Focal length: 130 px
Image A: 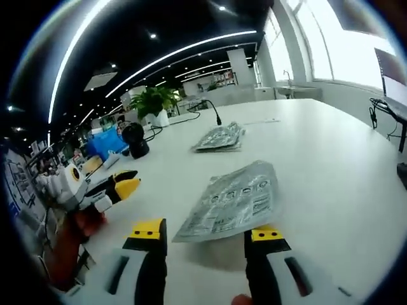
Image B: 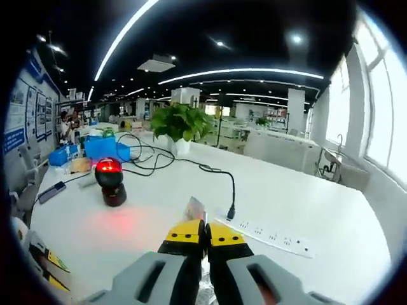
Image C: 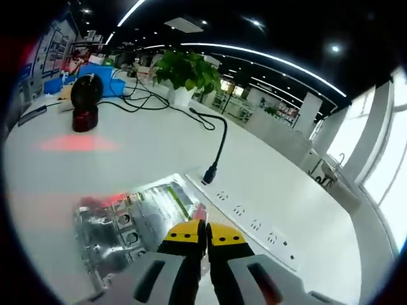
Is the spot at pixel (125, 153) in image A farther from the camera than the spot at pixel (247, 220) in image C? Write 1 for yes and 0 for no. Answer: 1
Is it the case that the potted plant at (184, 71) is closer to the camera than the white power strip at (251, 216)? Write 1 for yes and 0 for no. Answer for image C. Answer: 0
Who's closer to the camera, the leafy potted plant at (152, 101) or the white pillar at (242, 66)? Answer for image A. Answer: The leafy potted plant.
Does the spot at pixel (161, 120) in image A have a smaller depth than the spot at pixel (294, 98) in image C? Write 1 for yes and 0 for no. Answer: 1
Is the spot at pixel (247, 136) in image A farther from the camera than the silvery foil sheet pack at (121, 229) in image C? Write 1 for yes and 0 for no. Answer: 1
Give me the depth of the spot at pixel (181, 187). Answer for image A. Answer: Roughly 10.5 inches.
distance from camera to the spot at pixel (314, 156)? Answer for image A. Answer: Roughly 9.1 inches.
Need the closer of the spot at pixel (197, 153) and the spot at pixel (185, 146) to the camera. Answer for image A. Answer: The spot at pixel (197, 153).
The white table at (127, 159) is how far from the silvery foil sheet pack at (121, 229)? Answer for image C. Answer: Roughly 5.8 inches.
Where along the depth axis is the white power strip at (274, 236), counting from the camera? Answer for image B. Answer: Roughly 10.5 inches.
